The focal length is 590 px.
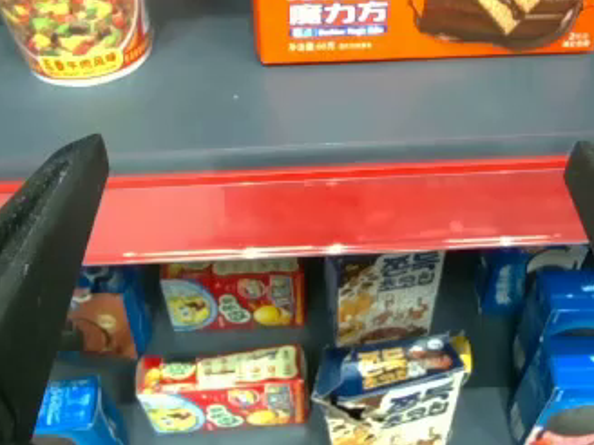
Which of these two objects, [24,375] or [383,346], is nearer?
[24,375]

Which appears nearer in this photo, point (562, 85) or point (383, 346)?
point (562, 85)

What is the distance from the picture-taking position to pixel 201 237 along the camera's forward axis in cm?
25.7

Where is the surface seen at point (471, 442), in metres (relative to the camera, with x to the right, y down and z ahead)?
(0.159, 0.200, 0.549)

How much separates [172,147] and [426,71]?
0.440 ft

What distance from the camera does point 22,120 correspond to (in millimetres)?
274

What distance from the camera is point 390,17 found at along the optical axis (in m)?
0.286

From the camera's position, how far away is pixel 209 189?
0.247 meters

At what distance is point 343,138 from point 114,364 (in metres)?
0.403

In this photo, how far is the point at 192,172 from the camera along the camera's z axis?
253 mm

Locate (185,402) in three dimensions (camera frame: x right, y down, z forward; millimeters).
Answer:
(-94, 151, 502)

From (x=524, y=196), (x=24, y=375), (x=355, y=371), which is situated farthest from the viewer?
(x=355, y=371)

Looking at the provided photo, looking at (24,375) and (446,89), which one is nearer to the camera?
(24,375)

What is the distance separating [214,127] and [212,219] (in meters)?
0.044

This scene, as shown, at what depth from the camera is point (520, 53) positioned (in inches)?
11.99

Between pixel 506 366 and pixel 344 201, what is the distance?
409 millimetres

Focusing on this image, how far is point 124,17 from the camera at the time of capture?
0.915 feet

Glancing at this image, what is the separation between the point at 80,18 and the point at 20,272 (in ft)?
0.707

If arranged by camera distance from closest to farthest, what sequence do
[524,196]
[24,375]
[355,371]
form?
[24,375] < [524,196] < [355,371]

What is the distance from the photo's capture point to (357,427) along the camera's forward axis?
17.81 inches

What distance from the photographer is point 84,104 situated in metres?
0.282

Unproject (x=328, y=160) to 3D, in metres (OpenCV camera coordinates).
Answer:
(0.014, -0.027, 0.258)

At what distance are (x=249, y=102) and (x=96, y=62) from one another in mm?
79
